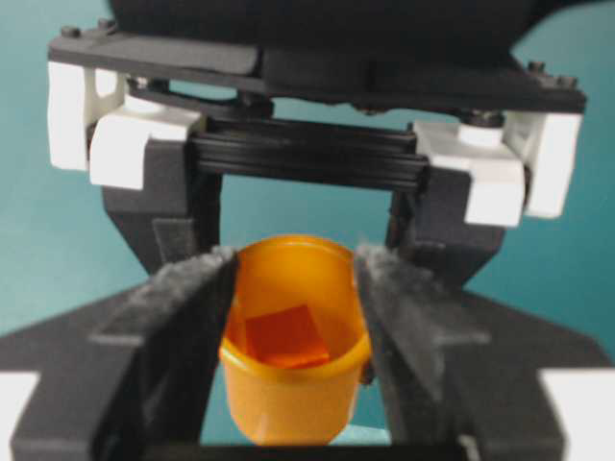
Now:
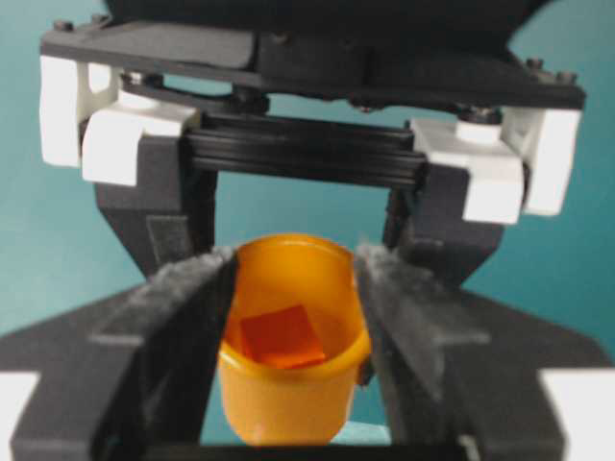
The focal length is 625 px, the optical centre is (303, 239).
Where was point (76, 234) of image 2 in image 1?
[81, 236]
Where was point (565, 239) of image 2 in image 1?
[566, 241]
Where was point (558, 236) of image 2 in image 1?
[559, 238]
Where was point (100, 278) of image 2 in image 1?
[105, 279]
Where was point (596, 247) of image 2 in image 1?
[597, 248]
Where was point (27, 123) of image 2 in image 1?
[34, 127]
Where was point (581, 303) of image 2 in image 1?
[582, 304]
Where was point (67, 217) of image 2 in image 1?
[73, 219]
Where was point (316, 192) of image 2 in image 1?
[319, 195]
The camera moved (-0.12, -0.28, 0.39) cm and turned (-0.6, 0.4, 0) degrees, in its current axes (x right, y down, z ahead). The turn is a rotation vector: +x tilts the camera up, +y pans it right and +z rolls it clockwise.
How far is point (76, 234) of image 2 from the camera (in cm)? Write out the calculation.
In image 1: (81, 236)
Lens distortion: small
Without the rotation = (81, 236) rotated by (0.6, -0.4, 0) degrees = (76, 229)
Disparity in y = 229 − 234 = -5 px, too small to triangulate
Depth by eye ≈ 37.3 cm
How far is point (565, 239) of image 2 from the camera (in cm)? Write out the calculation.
In image 1: (566, 241)
Lens distortion: small
Without the rotation = (566, 241) rotated by (0.6, -0.4, 0) degrees = (561, 234)
Disparity in y = 234 − 239 = -5 px, too small to triangulate
Depth by eye ≈ 38.1 cm
